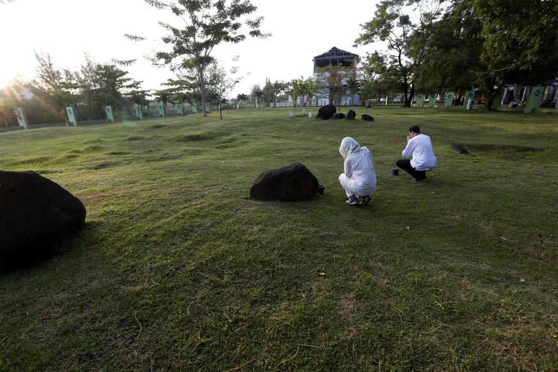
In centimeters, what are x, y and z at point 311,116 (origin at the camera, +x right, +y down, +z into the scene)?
(245, -527, 1942)

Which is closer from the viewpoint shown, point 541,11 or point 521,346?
point 521,346

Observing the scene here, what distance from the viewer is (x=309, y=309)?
231cm

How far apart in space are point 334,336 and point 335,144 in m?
10.2

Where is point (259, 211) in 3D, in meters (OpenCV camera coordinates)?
(-0.32, 0.41, 4.17)

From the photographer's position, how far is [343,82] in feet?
147

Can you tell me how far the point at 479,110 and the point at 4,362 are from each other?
33.1 m

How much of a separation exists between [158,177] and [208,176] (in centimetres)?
122

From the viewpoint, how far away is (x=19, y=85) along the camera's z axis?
94.1 ft

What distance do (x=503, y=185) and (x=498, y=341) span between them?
5.23m

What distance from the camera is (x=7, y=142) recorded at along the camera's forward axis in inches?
556

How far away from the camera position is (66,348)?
193cm

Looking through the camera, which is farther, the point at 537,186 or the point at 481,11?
the point at 481,11

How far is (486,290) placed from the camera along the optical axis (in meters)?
2.59

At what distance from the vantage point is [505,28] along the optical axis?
33.7ft

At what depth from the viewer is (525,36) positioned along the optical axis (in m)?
9.66

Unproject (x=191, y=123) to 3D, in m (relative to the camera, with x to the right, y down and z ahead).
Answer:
(-6.77, -4.87, 19.97)

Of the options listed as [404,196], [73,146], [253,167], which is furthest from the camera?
[73,146]

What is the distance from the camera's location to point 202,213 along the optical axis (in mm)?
4055

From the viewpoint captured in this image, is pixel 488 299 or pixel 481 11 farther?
pixel 481 11

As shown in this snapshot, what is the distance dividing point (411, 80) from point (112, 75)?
130 feet

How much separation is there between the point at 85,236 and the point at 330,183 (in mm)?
4710

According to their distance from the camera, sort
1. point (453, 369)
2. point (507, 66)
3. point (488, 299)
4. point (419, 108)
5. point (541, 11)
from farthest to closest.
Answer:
point (419, 108) → point (507, 66) → point (541, 11) → point (488, 299) → point (453, 369)
